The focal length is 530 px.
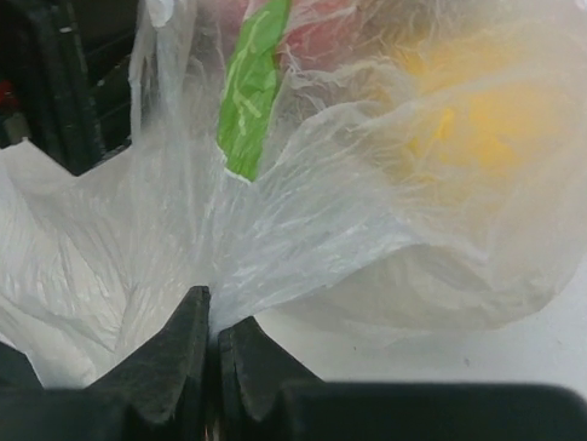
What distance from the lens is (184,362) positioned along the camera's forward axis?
0.285 feet

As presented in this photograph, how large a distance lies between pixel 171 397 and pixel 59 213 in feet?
0.779

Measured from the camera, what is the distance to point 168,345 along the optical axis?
0.311 feet

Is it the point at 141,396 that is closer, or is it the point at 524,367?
the point at 141,396

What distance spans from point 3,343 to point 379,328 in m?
0.217

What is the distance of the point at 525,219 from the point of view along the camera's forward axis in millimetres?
259

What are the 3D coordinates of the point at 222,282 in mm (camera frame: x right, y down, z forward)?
(-19, 16, 136)

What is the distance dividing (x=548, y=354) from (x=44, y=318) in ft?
0.854

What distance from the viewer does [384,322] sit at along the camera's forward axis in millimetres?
265

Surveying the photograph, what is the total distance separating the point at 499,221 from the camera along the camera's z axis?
25.3 cm

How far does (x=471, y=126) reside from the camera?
0.245m

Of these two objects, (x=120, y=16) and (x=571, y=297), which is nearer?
(x=120, y=16)

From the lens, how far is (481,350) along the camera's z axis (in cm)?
26.5

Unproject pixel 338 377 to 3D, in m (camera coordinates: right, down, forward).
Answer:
(0.022, 0.080, 0.270)

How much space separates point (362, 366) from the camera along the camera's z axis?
0.269 metres

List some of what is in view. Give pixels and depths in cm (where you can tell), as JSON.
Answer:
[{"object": "plastic bag", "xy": [113, 235], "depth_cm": 26.6}, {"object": "fake fruits", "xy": [464, 126]}]

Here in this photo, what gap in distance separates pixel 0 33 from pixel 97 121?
0.113ft

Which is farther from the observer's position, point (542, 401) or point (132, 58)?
point (132, 58)
